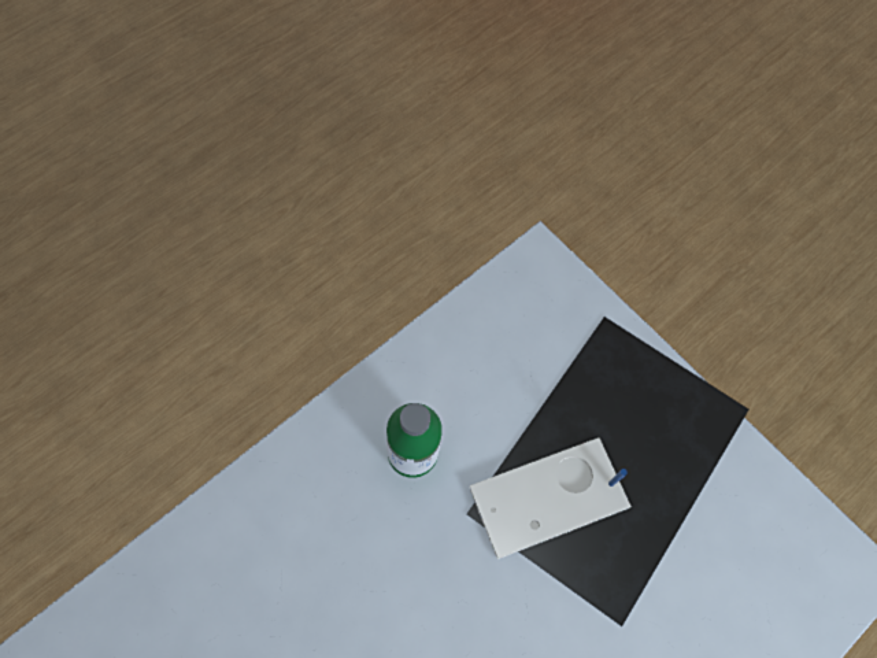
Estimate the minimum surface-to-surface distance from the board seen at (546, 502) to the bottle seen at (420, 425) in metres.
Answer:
0.046m
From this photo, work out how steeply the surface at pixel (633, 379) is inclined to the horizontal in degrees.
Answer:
0 degrees
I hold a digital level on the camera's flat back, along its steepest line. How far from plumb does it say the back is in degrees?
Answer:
67 degrees
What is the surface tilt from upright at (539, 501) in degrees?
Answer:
90 degrees
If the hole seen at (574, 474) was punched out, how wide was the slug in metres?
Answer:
0.042m
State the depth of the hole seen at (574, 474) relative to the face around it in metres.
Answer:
0.007m
